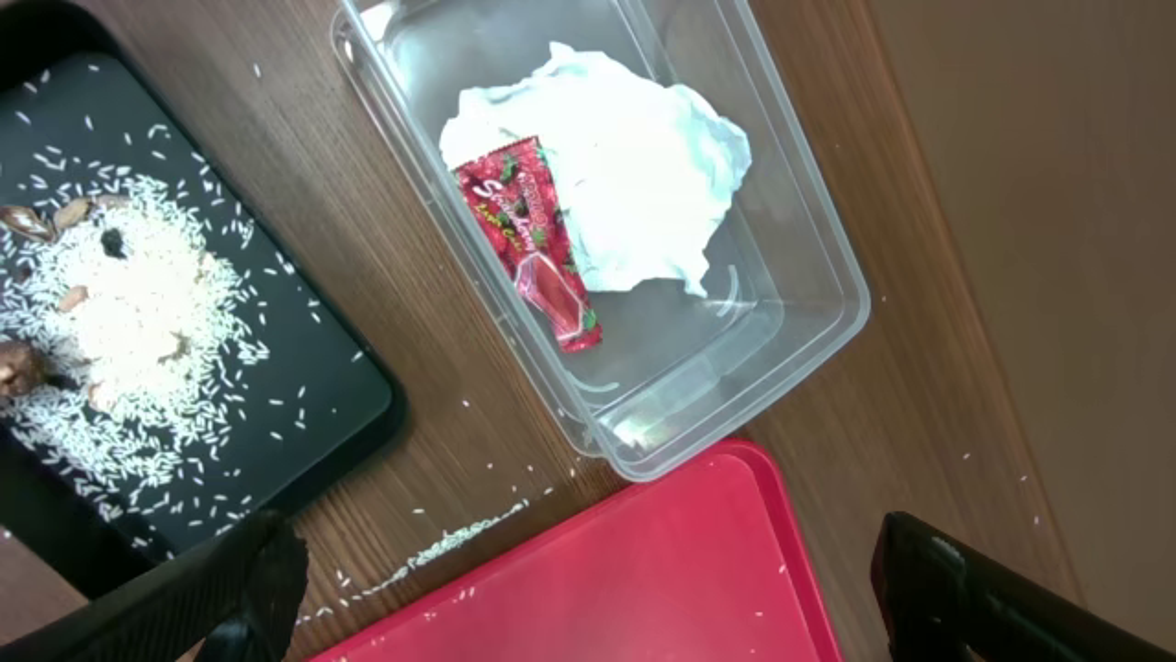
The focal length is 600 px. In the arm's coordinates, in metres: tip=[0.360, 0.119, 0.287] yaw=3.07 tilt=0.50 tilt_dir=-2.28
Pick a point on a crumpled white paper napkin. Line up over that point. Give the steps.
Crumpled white paper napkin: pixel (634, 175)
Going straight down, the gripper lands at: (441, 356)
Offset right in the image ≈ 0.123 m
Offset up in the image ≈ 0.119 m
Image right, in the arm's axes = (cos(yaw), sin(yaw)) = (cos(3.07), sin(3.07)) = (-0.997, 0.072)
Image up, in the arm's axes = (-sin(yaw), cos(yaw)) = (-0.072, -0.997)
Move = offset right × image right + offset up × image up = 0.123 × (-0.997, 0.072) + 0.119 × (-0.072, -0.997) = (-0.131, -0.110) m
Goal = tip + move = (0.360, 0.119) + (-0.131, -0.110) = (0.229, 0.009) m
Length of the move = √((-0.131)² + (-0.110)²) = 0.171 m
Lined up before moving (within 0.02 m)? 0.171 ≥ 0.02, so no
